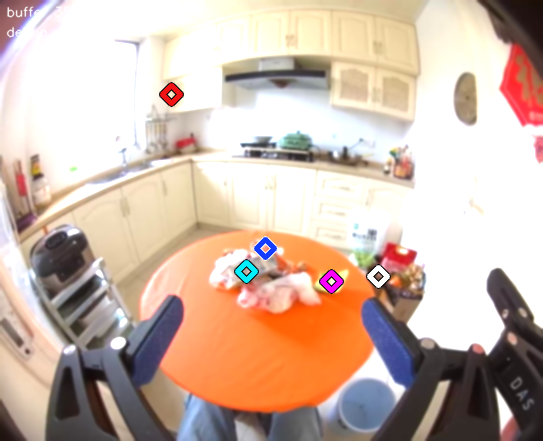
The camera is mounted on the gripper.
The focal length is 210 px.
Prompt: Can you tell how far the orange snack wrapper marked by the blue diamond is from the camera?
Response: 0.64 m.

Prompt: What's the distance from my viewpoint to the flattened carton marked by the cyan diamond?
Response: 0.50 m.

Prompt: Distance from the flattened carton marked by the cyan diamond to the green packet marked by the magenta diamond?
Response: 0.22 m.

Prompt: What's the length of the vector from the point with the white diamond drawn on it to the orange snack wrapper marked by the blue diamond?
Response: 1.02 m.

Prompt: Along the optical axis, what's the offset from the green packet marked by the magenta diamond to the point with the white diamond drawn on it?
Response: 0.77 m.

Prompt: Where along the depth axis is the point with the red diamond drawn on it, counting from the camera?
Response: 2.02 m.

